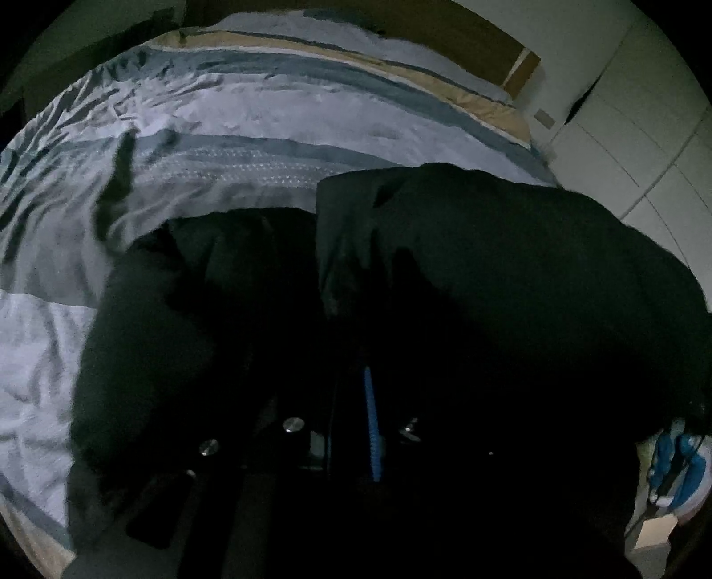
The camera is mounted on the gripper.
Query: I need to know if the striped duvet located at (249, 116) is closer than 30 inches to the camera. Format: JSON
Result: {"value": true}
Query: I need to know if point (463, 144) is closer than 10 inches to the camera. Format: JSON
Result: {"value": false}
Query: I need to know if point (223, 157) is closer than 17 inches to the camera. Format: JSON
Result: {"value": true}
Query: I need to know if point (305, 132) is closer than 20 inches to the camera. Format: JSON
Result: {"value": true}
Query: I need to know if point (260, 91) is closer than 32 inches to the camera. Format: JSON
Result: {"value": true}
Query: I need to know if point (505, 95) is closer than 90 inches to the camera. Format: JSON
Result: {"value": true}
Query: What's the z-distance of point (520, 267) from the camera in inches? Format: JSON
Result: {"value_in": 4.2}
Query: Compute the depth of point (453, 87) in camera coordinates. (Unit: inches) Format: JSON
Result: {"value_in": 32.0}
